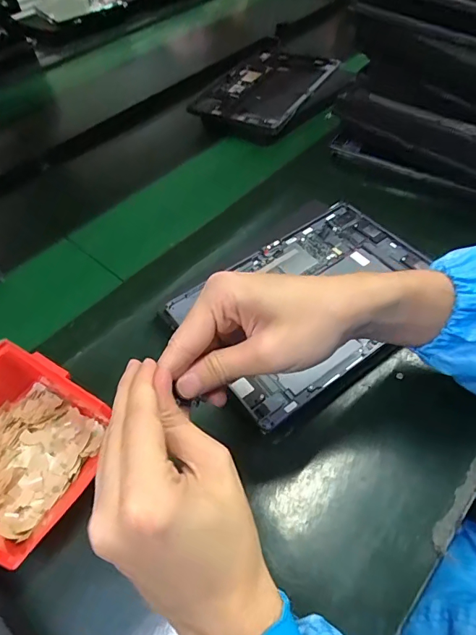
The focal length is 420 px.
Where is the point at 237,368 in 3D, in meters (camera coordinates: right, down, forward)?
(0.000, 0.030, 0.249)

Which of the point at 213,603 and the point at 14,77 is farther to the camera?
the point at 14,77

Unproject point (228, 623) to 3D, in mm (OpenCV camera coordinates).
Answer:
(-4, 142, 194)

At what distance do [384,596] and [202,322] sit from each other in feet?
0.753

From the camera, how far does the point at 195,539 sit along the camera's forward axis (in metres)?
0.187

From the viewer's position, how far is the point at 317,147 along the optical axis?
0.568m

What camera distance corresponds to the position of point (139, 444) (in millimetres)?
194

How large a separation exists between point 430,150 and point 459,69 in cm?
11.5

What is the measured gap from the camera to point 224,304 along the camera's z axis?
0.247m

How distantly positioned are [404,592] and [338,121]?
21.02 inches

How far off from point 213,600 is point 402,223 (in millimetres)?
508

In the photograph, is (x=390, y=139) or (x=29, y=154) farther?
(x=29, y=154)

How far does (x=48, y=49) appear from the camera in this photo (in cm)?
91.9

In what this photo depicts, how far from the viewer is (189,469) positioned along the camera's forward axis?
0.724ft

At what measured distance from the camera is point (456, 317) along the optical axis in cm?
28.0

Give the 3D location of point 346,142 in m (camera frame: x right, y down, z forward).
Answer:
(0.146, -0.237, 0.563)

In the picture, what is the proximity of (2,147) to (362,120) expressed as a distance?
918 mm

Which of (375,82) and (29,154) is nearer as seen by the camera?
(375,82)

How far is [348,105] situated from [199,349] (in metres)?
0.453

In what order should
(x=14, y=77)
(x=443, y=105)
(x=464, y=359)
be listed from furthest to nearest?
(x=14, y=77)
(x=443, y=105)
(x=464, y=359)

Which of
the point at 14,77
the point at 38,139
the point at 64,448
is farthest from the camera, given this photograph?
the point at 38,139

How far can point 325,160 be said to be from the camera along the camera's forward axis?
569 millimetres

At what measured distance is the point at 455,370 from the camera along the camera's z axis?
0.297m
